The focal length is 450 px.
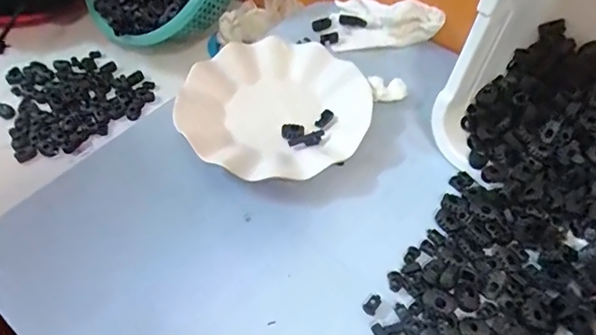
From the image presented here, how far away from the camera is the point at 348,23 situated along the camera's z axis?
53.4 centimetres

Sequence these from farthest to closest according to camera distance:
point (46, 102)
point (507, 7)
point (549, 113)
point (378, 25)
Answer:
point (46, 102) > point (378, 25) > point (549, 113) > point (507, 7)

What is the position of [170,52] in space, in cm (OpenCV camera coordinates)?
(-17.7, -16.0, 62.2)

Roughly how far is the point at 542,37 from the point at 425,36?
0.139 metres

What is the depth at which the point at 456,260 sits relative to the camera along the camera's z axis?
35.6 centimetres

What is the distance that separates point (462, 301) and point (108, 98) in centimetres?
48.2

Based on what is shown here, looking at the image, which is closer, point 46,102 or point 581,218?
point 581,218

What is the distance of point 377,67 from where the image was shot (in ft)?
1.547

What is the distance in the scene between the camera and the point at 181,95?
43.3 centimetres

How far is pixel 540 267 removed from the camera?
0.355 meters

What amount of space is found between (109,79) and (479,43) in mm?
479

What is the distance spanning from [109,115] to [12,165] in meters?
0.128

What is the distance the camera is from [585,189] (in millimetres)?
369

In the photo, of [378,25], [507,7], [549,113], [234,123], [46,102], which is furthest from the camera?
[46,102]

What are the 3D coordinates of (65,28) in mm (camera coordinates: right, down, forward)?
(-375, -224, 725)

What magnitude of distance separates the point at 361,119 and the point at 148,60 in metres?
0.344

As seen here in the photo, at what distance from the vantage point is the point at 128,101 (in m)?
0.571

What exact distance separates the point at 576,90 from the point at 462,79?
103 millimetres

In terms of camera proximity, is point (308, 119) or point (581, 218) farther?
point (308, 119)

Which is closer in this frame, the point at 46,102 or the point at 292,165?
the point at 292,165

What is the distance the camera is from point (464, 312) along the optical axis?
0.335 m

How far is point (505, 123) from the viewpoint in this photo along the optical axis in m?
0.407

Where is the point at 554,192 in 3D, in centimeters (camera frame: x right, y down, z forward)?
(21.2, 2.1, 37.1)
